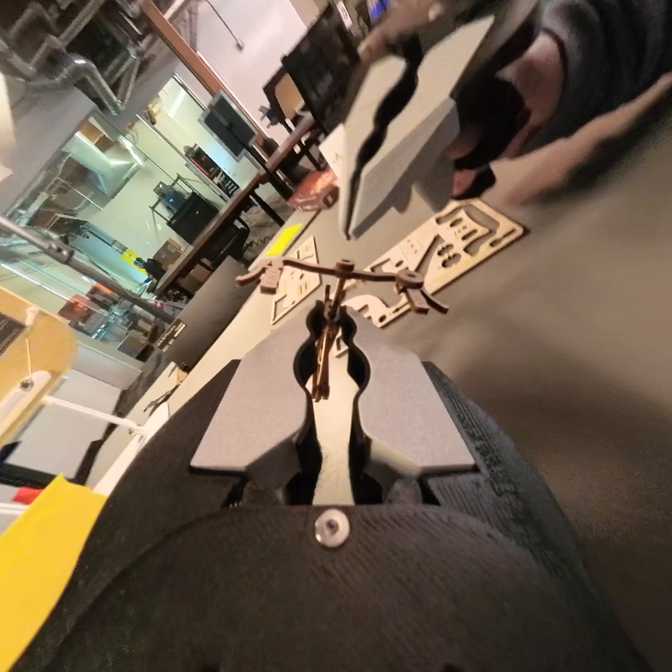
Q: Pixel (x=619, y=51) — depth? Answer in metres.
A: 0.15
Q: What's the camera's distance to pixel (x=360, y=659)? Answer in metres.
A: 0.04
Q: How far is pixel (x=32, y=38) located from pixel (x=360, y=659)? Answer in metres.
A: 5.46
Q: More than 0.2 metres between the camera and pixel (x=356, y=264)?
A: yes
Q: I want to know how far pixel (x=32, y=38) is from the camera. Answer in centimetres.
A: 301
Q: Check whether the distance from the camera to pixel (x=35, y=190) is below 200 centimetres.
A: no
